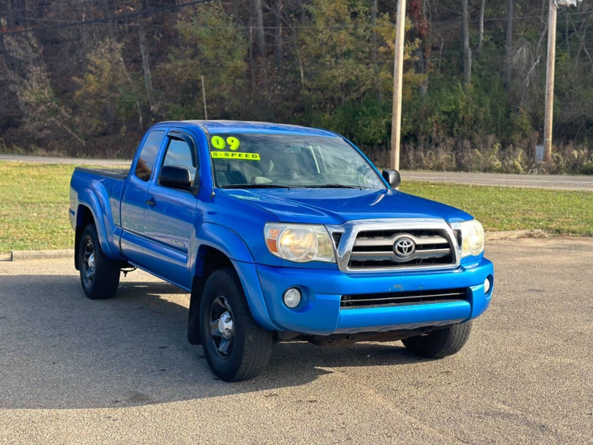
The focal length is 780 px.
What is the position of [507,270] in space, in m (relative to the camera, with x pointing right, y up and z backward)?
(2.81, -0.64, -10.46)

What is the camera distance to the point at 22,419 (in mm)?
4827

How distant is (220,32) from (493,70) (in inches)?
719

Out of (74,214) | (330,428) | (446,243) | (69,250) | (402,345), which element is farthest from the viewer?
(69,250)

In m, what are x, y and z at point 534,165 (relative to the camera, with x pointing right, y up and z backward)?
(9.80, 2.34, -32.40)

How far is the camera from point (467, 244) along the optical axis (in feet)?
18.9

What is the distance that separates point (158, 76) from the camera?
58358 millimetres

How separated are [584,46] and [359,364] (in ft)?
153

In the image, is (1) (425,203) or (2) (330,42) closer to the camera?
(1) (425,203)

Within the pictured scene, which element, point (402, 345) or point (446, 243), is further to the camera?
point (402, 345)

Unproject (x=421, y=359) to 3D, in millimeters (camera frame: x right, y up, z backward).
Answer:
(1012, -1112, -6360)

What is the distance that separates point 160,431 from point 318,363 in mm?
1822

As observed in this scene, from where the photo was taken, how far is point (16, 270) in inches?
411

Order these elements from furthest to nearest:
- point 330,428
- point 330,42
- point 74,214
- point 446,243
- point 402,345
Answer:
point 330,42
point 74,214
point 402,345
point 446,243
point 330,428

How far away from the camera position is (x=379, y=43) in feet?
154

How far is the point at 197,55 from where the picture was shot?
56.4m

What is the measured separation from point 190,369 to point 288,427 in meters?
1.48

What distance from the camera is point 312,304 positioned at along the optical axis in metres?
5.13

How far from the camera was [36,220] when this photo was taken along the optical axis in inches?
610

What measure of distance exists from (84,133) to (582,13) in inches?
1378

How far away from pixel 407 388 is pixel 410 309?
0.64 meters

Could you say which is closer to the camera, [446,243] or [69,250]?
[446,243]

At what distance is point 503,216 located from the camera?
16.1m
